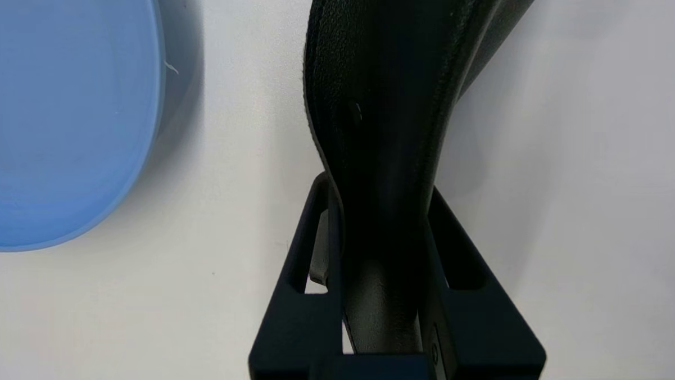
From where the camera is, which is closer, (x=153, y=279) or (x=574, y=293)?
(x=574, y=293)

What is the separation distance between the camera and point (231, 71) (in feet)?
0.531

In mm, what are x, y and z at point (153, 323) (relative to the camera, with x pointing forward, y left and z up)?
(223, 113, -82)

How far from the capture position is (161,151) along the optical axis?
180 millimetres

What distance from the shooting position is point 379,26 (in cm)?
7.1

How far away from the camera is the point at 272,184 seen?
0.180 metres

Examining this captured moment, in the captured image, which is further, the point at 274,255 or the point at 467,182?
the point at 274,255

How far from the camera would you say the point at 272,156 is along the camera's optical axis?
17.5cm

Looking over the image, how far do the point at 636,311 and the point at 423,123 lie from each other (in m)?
0.196

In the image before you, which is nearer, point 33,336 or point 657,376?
point 657,376

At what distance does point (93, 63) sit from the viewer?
0.530 ft

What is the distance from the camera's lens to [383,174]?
0.266 ft

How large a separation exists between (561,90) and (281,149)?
12.6cm

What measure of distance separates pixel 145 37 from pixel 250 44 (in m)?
0.043

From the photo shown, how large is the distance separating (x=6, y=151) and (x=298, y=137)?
14.5cm

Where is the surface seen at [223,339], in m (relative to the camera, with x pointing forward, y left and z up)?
(0.222, 0.070, -0.091)

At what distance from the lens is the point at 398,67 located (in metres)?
0.073
